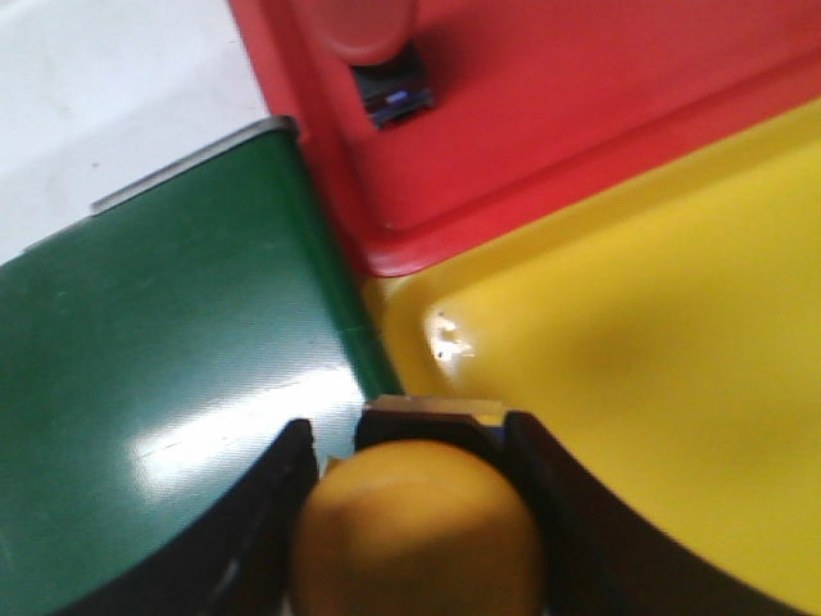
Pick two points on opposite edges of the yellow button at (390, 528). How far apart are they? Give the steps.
Actual size ≈ 3.3 cm
Endpoints: (298, 528), (536, 528)
Apparent size = 536 - 298 = 238 px
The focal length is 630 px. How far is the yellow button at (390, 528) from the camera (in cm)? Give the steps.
Distance from the camera = focal length × actual size / apparent size = 630 × 3.3 / 238 = 8.7 cm
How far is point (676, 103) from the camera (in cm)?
27.8
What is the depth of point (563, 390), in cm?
27.7
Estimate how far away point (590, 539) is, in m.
0.074
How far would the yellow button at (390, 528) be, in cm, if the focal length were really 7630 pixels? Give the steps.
Distance from the camera = focal length × actual size / apparent size = 7630 × 3.3 / 238 = 105.8 cm
